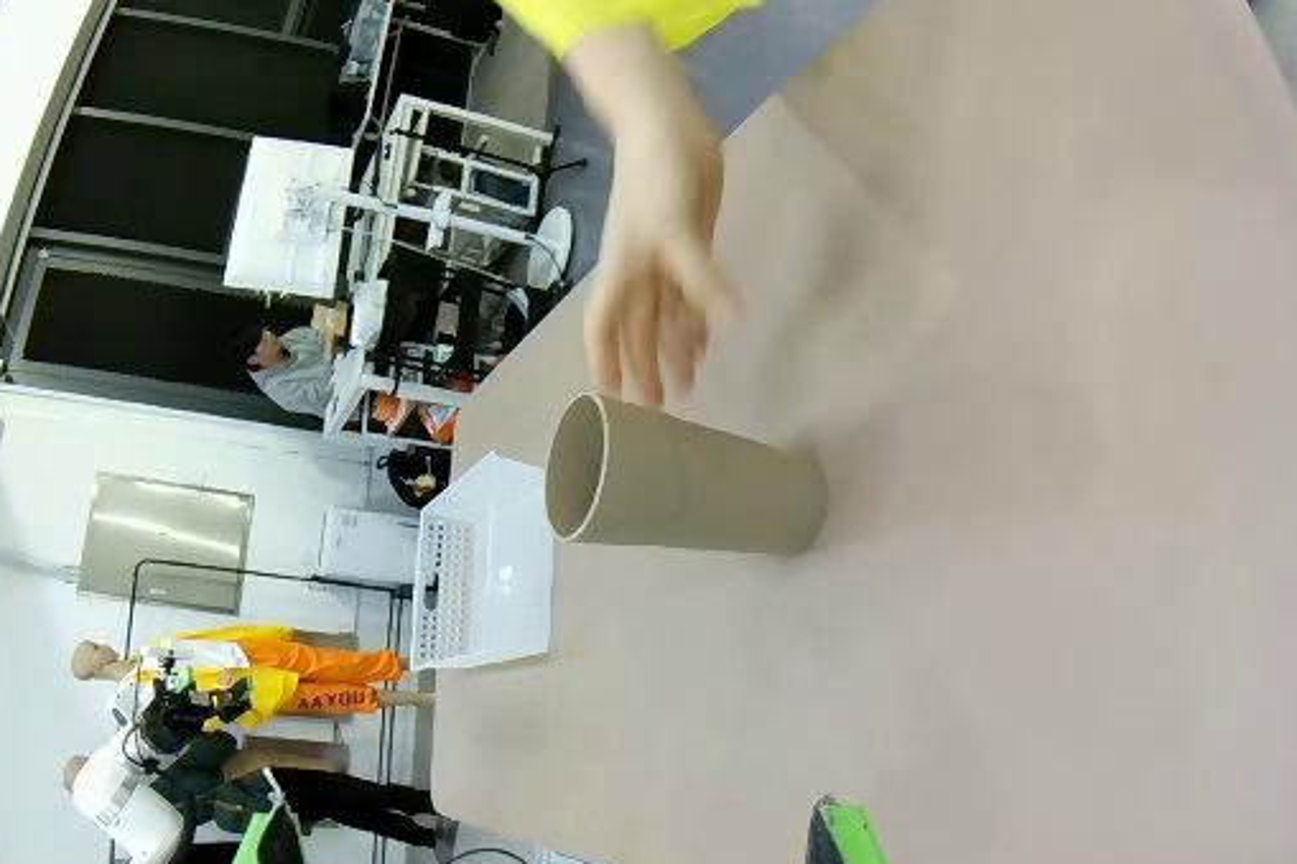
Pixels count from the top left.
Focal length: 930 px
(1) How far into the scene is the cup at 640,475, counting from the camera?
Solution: 49.0 cm.
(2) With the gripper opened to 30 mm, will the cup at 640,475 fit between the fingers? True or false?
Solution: False.
